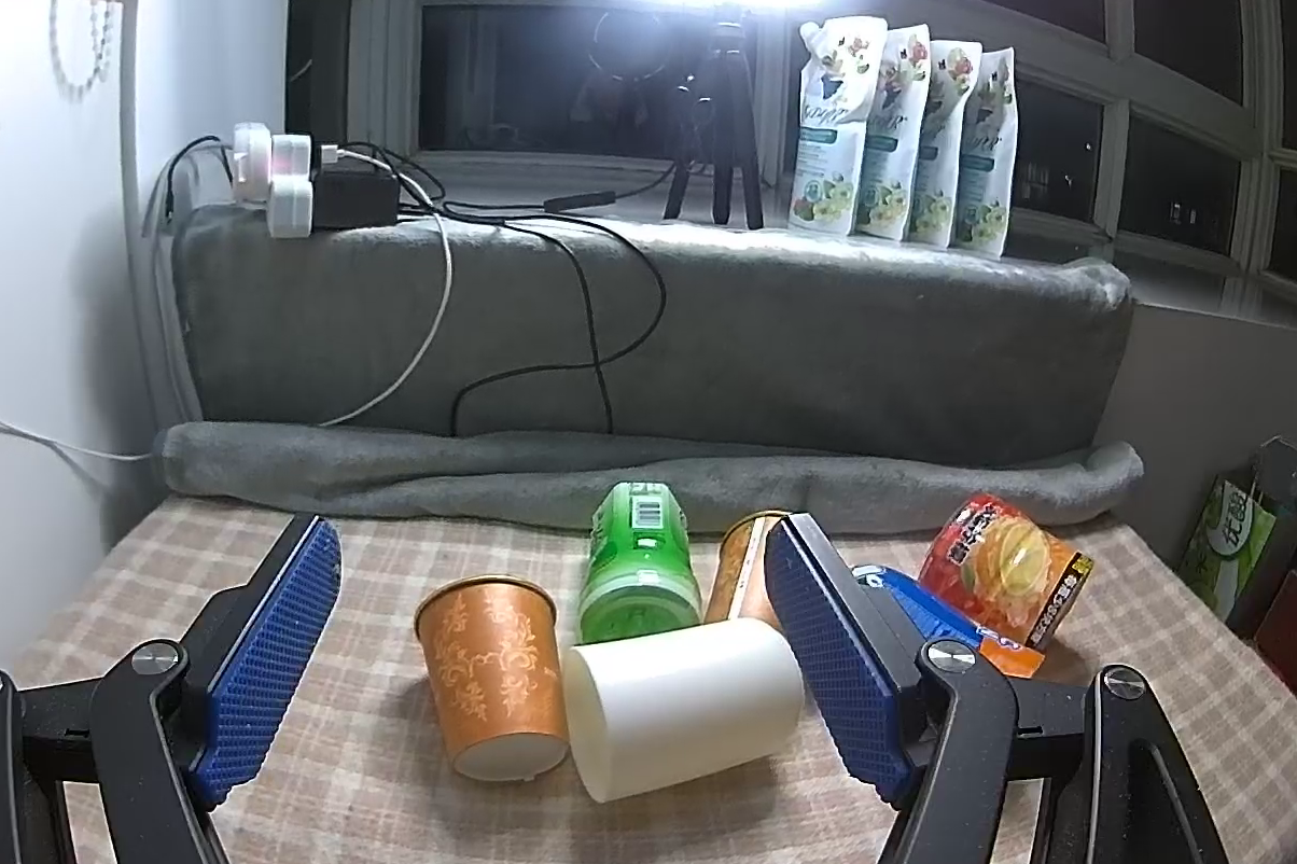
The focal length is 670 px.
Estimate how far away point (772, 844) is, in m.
0.219
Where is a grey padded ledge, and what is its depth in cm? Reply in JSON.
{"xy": [764, 348], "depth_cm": 46.3}
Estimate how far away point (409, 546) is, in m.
0.430
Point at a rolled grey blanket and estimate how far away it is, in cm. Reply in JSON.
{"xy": [748, 481], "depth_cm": 44.9}
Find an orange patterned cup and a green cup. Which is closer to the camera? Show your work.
Orange patterned cup: pixel (493, 678), depth ≈ 25.8 cm
Green cup: pixel (639, 579), depth ≈ 31.8 cm
Compare the depths: 25.8 < 31.8
Closer to the camera: orange patterned cup
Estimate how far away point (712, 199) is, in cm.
64.2
